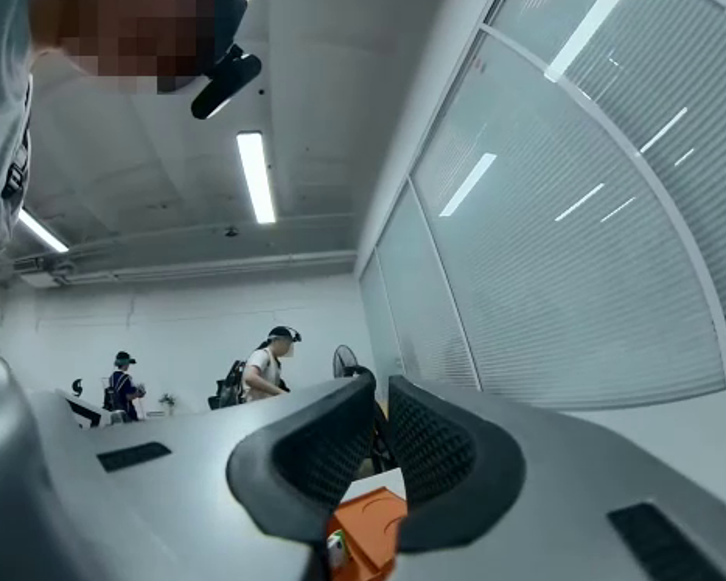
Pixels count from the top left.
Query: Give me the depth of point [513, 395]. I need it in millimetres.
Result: Somewhere near 857 mm.
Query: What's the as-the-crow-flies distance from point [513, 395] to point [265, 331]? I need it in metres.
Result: They're about 3.216 m apart.
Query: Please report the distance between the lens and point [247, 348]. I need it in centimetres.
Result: Maybe 320.2 cm.
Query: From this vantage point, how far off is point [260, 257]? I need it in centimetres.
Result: Estimated at 337.2 cm.
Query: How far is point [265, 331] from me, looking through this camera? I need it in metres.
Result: Roughly 3.337 m from the viewpoint.
